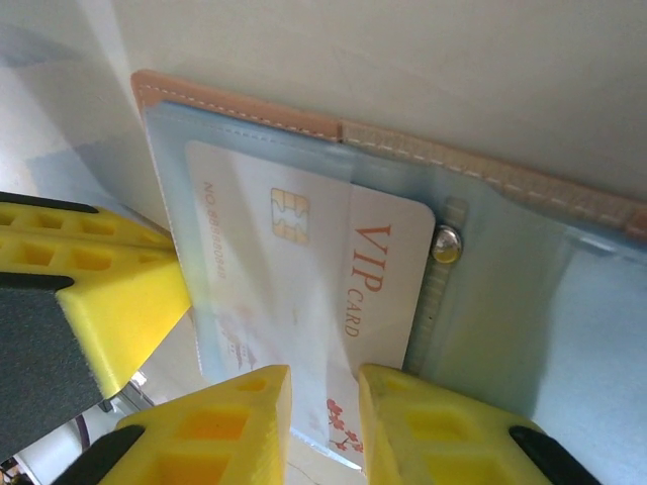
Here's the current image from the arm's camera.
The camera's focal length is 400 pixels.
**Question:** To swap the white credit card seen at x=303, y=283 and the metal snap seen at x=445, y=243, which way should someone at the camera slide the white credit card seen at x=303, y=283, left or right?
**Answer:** Right.

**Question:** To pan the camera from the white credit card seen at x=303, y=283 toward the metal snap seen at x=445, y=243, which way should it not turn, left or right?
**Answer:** Left.

